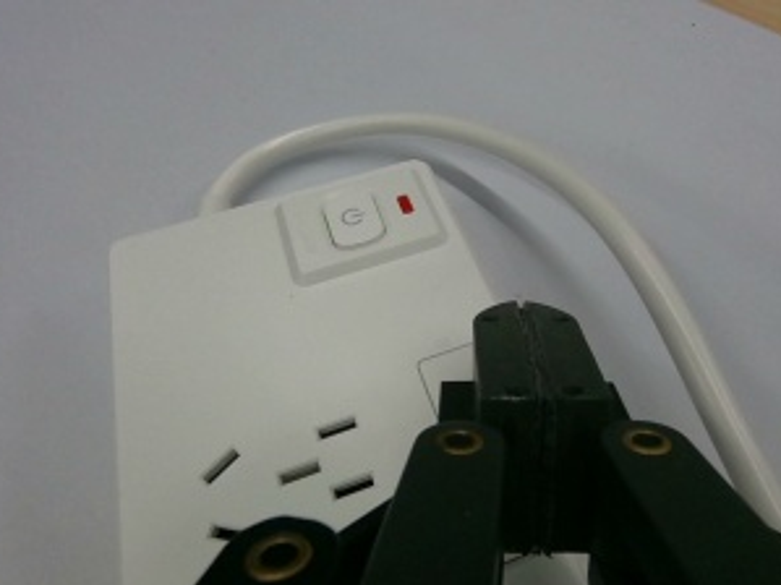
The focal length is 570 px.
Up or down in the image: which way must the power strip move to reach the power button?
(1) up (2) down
1
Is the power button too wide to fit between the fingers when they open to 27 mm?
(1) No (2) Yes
1
